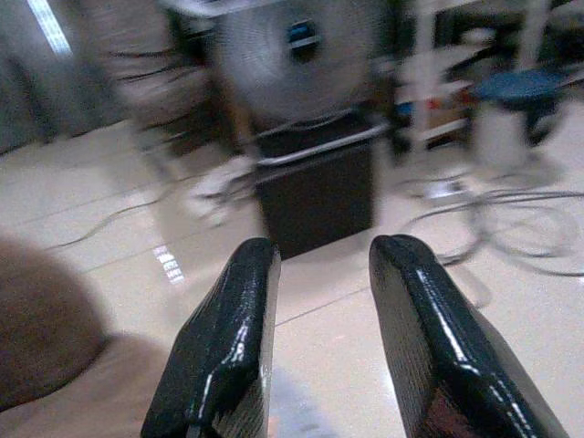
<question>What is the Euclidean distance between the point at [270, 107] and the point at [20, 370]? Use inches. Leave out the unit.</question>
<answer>29.9</answer>
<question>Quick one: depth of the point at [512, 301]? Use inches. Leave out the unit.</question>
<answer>35.9</answer>
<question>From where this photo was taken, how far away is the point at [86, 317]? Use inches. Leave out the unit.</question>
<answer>21.0</answer>
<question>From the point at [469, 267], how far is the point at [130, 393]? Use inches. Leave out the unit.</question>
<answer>34.3</answer>
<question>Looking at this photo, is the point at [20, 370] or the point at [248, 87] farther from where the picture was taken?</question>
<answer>point at [248, 87]</answer>
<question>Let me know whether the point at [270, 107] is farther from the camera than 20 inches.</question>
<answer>yes</answer>
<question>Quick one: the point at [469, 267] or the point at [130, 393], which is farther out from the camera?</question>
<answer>point at [469, 267]</answer>
